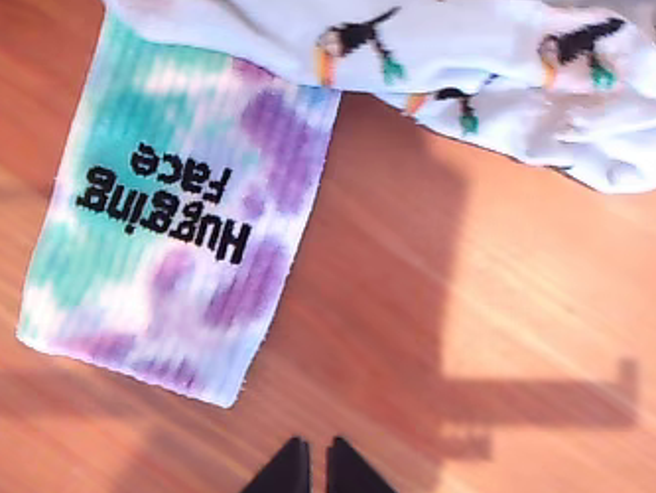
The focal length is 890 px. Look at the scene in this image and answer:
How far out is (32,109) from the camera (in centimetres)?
26.9

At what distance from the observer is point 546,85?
0.784 ft

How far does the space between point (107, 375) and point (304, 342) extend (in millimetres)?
61

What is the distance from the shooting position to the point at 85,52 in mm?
268

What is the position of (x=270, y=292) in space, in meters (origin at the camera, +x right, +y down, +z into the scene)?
(-0.016, 0.013, 0.253)

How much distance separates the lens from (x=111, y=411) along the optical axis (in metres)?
0.266

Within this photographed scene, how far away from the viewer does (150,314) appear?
0.253 meters

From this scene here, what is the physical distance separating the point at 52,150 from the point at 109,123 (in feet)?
0.074

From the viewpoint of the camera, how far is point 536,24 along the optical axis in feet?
0.772

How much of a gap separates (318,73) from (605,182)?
84 mm

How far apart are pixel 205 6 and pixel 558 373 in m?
0.141

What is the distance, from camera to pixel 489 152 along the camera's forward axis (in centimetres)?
25.9

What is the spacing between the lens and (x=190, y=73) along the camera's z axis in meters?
0.260

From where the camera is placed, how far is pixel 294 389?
0.858 ft

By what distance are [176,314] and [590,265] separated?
0.119 meters

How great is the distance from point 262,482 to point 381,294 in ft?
0.494

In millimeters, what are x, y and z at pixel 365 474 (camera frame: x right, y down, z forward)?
(5, 30, 115)

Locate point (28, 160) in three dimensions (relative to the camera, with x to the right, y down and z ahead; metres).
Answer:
(-0.091, -0.026, 0.269)
